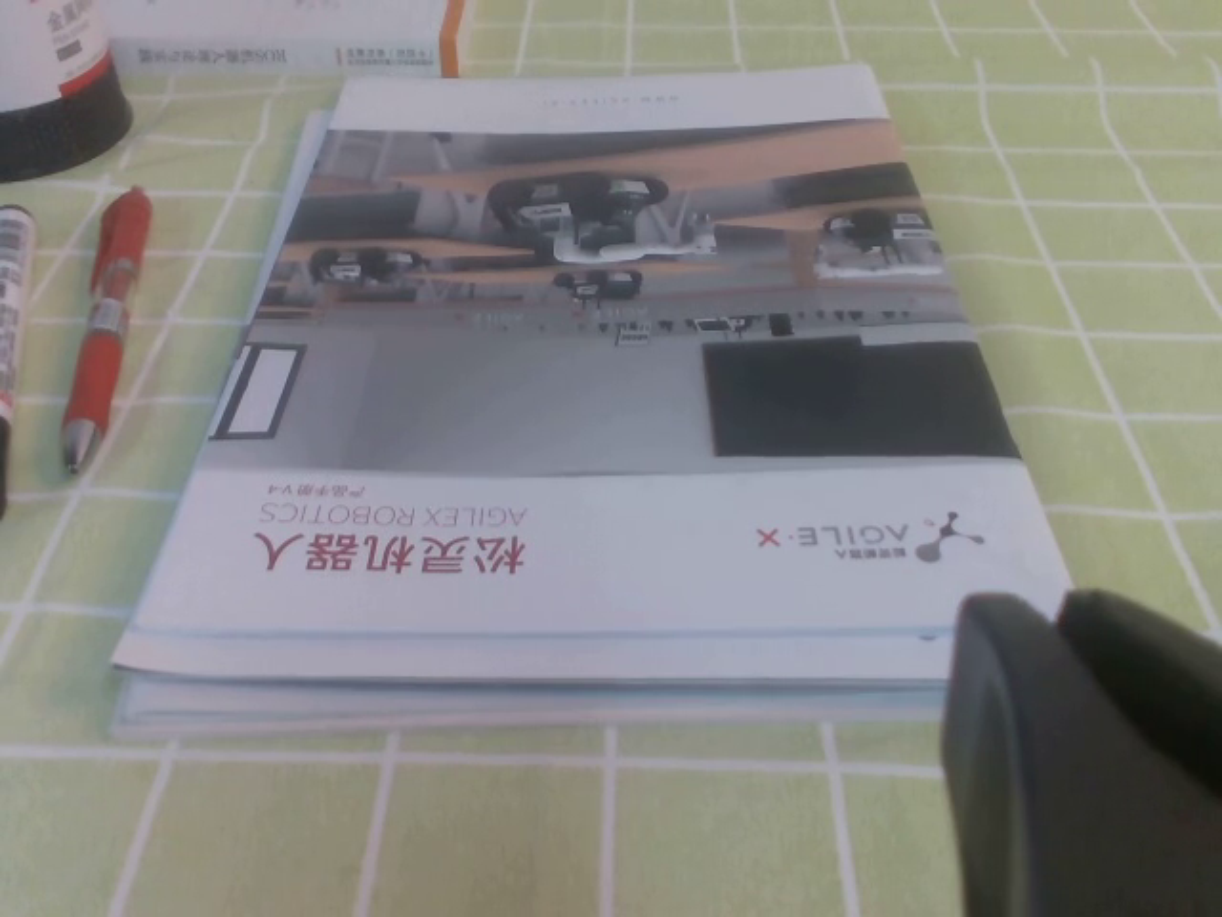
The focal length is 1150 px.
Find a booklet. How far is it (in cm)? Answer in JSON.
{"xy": [611, 365], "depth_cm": 32.8}
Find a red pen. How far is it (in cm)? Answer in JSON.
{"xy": [105, 316], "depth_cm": 35.2}
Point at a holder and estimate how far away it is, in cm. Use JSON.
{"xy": [58, 106], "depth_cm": 42.5}
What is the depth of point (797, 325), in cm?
34.0
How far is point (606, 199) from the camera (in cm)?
39.6
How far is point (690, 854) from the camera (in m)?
0.23
